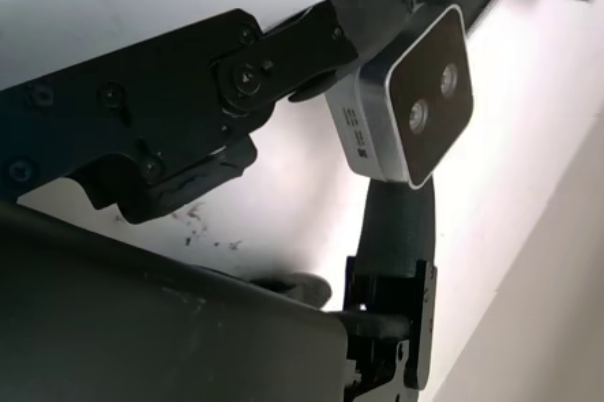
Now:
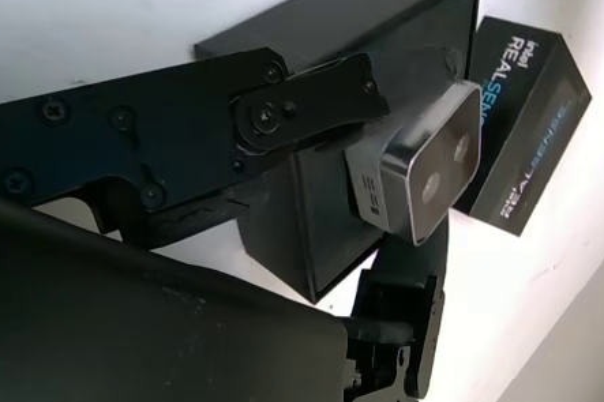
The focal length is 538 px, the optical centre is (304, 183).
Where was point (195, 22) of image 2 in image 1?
out of view
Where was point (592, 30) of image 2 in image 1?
out of view
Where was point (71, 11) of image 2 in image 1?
out of view
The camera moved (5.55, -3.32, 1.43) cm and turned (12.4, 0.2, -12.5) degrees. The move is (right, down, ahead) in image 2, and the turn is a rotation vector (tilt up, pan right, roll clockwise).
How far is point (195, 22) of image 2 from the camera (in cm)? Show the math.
Same point in image 1: out of view, so can't triangulate
Estimated depth ≈ 14.8 cm
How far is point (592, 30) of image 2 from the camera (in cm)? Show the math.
Same point in image 1: out of view, so can't triangulate
Estimated depth ≈ 36.9 cm
